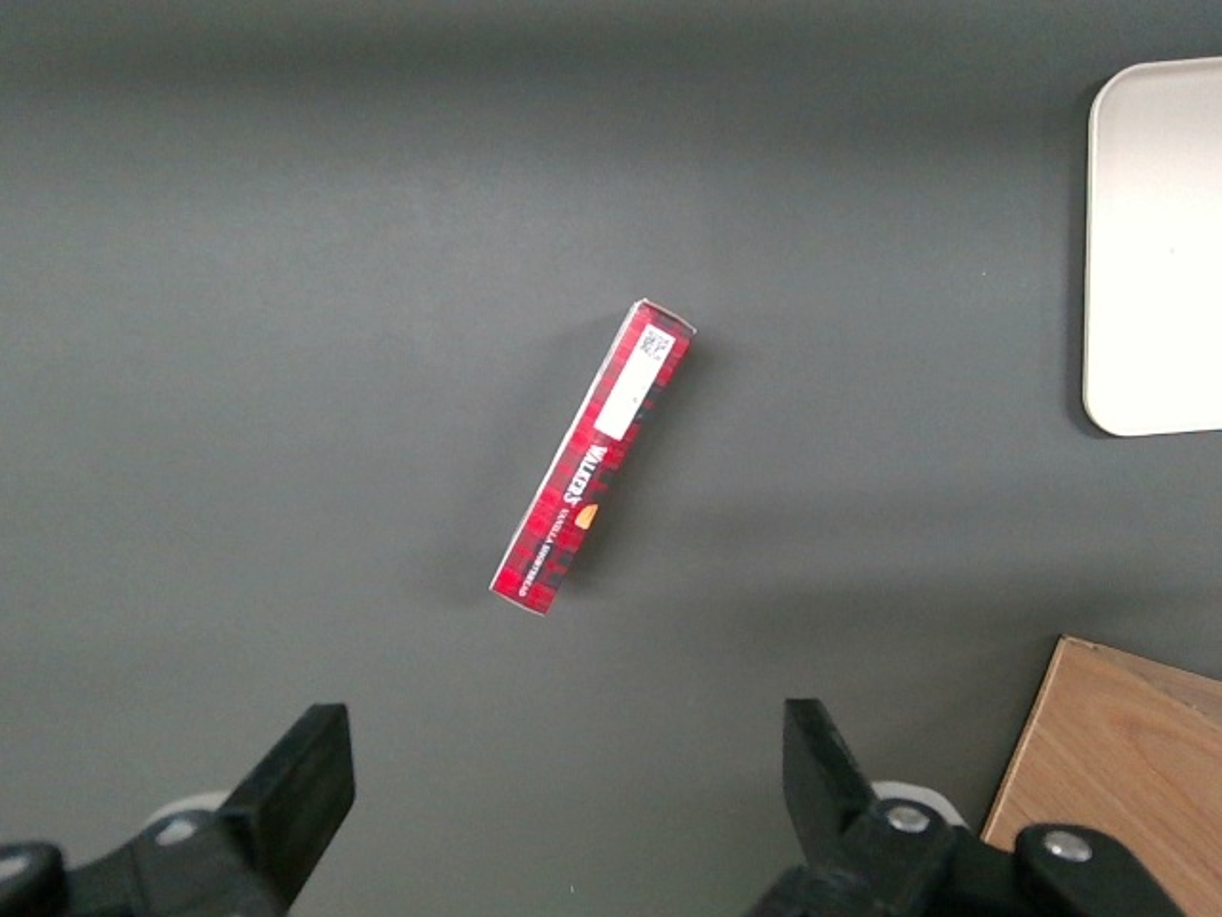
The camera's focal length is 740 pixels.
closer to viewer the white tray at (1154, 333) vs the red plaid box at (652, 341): red plaid box
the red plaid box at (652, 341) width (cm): 4.0
